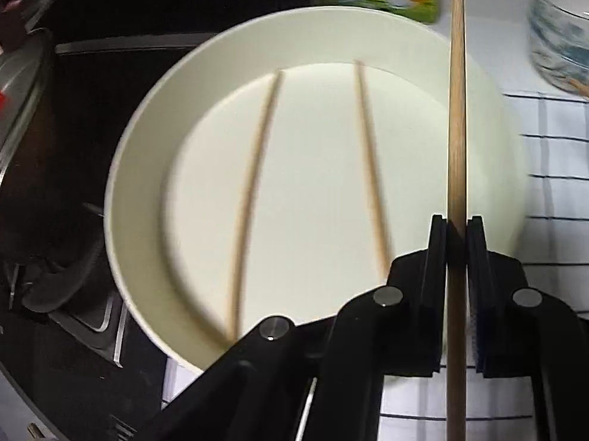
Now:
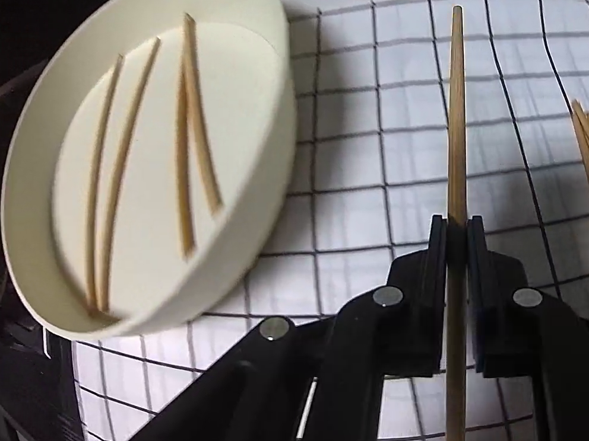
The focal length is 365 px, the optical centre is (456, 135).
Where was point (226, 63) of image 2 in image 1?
[408, 123]
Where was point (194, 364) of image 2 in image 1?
hidden
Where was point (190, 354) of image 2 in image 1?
hidden
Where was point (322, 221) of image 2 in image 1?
hidden
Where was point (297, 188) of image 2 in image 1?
hidden
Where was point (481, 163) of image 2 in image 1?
out of view
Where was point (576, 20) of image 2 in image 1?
out of view
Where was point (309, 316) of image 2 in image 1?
hidden
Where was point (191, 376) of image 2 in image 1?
hidden
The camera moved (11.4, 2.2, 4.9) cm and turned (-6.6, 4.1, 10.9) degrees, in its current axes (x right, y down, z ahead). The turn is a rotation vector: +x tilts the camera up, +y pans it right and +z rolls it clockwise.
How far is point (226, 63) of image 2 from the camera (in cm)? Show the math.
Match in image 1: (408, 123)
Lens distortion: too large to triangulate
Depth ~ 23.7 cm
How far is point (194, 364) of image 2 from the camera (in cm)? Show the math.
Match in image 1: hidden, so can't triangulate
Depth ~ 14.8 cm
